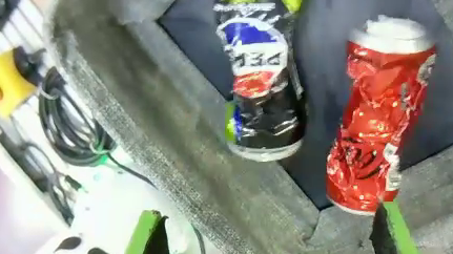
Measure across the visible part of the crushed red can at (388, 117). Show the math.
Real size ≈ 4.7 cm
Edge pixels: (345, 110), (415, 122)
Size in the image = √((415 - 345)² + (122 - 110)²) = 71 px
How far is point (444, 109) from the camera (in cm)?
24.8
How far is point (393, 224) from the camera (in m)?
0.12
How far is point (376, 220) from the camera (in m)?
0.13
